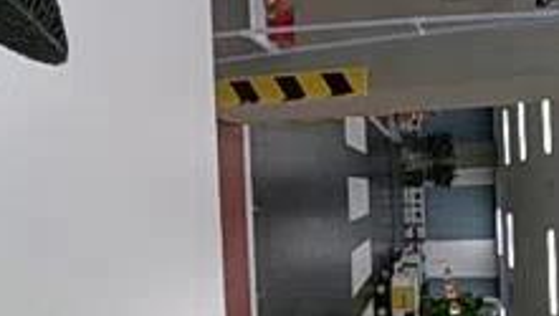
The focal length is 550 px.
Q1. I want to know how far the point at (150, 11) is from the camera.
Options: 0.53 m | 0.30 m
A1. 0.53 m

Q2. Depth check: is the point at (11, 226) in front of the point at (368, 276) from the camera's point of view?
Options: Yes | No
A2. Yes

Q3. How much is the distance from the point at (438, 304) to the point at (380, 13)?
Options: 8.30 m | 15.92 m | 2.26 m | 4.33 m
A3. 8.30 m

